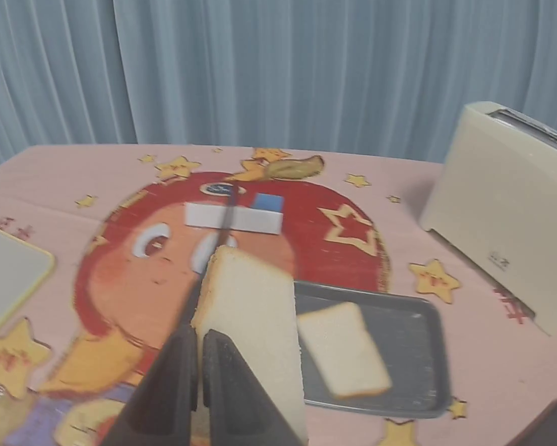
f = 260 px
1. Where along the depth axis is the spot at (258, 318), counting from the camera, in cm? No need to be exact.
Somewhere near 11 centimeters.
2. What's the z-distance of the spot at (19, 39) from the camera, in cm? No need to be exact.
Around 66 centimeters.
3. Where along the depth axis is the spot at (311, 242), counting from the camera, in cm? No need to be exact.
I'd say 31 centimeters.
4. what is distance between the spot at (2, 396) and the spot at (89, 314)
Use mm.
113 millimeters or so.
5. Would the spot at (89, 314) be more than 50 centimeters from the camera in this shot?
no
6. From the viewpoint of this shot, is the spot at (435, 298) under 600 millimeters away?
yes
